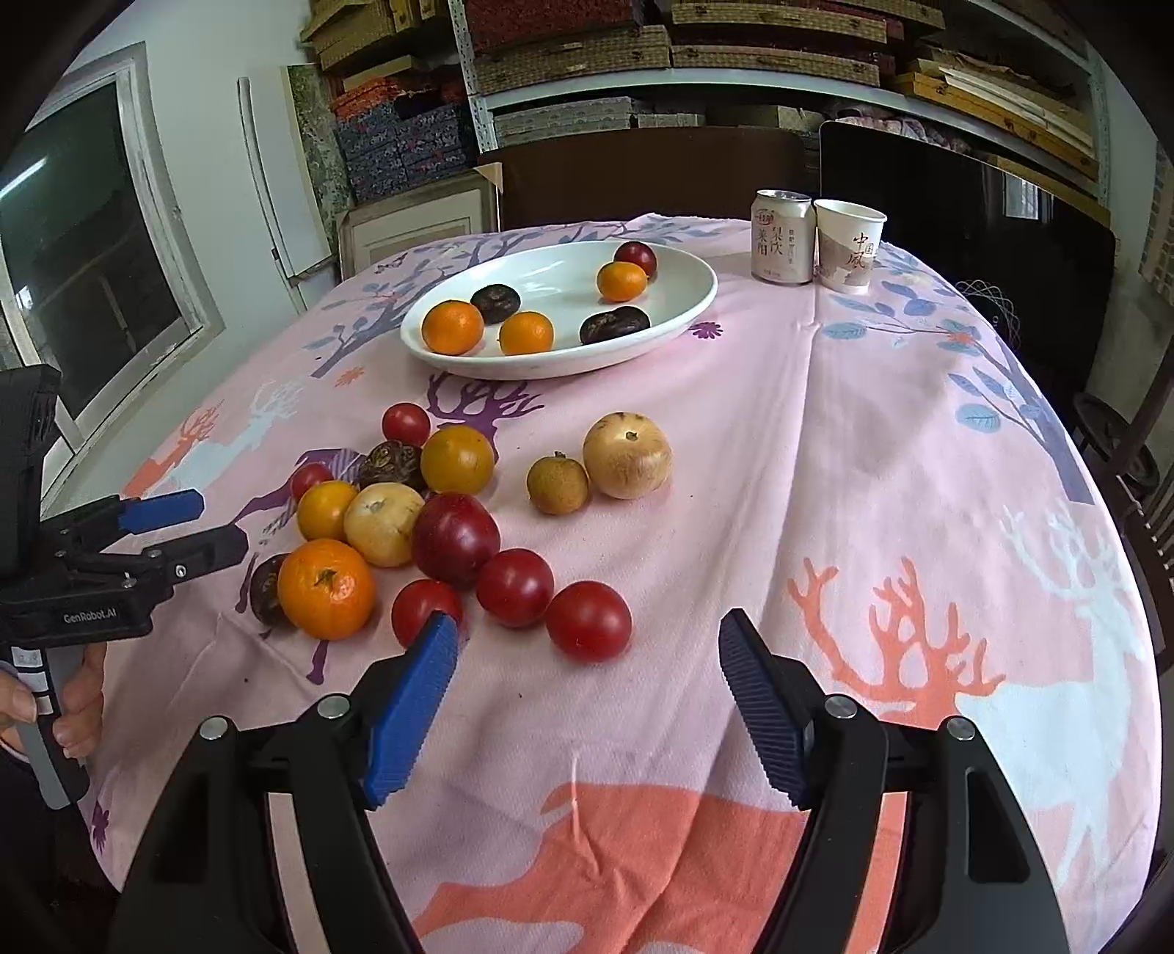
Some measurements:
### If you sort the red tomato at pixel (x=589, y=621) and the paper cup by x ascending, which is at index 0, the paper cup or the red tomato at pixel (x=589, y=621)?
The red tomato.

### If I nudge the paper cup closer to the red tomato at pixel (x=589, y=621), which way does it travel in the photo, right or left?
Left.

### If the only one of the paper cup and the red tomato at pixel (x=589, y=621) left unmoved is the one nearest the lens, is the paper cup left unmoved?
No.

